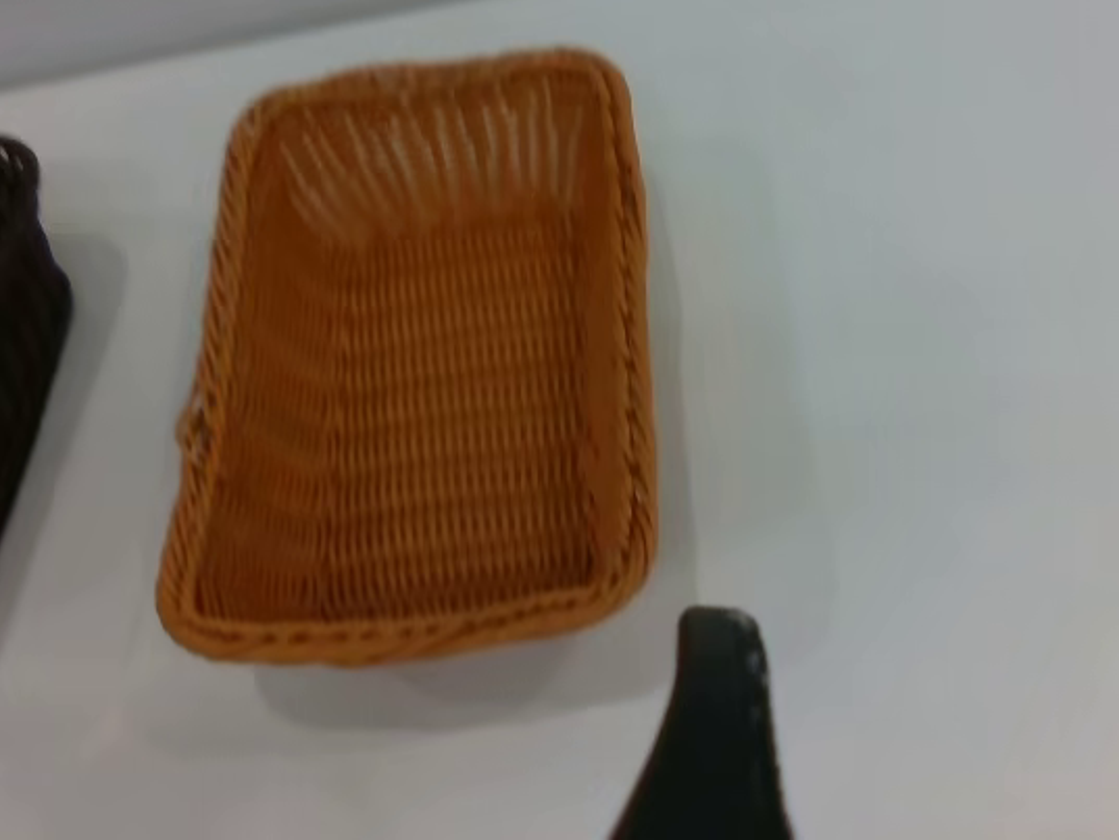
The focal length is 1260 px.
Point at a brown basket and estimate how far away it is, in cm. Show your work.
Position in the image: (417, 476)
Opposite edges: (199, 368), (647, 350)
Size in the image = sqrt((647 - 199)^2 + (368 - 350)^2) = 448 px
True size: about 19.6 cm
Depth = focal length * true size / size in the image = 1260 * 19.6 / 448 = 55.1 cm
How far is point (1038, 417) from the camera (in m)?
0.56
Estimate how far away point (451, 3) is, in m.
0.76
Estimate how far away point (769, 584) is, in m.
0.54
